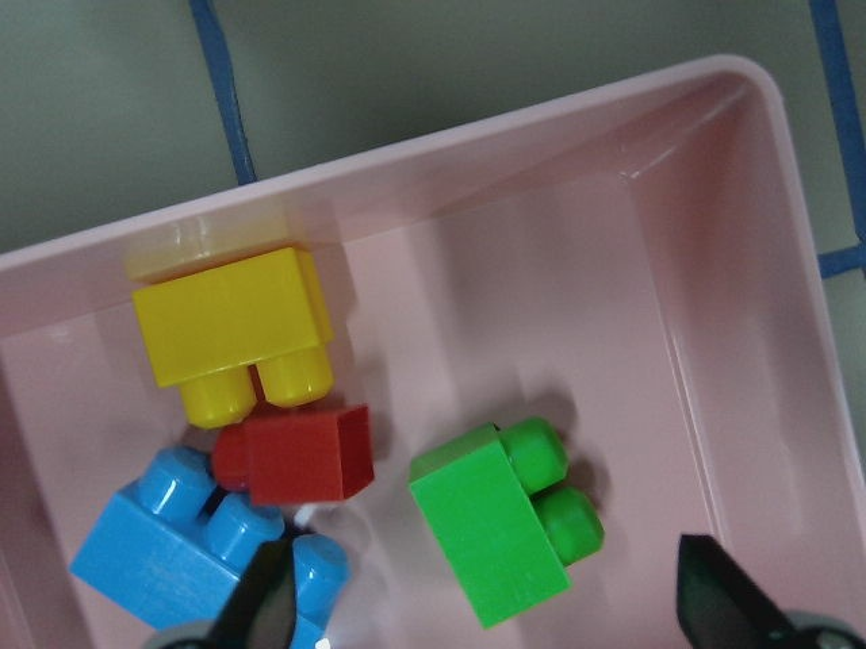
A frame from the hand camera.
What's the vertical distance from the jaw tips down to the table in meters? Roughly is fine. 0.11m
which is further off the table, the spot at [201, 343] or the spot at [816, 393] The spot at [816, 393]
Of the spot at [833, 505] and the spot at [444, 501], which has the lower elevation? The spot at [444, 501]
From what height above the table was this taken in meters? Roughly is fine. 0.26m
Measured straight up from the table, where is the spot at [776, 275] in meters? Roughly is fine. 0.09m
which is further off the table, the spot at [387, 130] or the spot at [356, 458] The spot at [356, 458]
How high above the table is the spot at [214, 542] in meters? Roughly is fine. 0.03m
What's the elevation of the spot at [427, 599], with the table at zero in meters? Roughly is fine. 0.00m
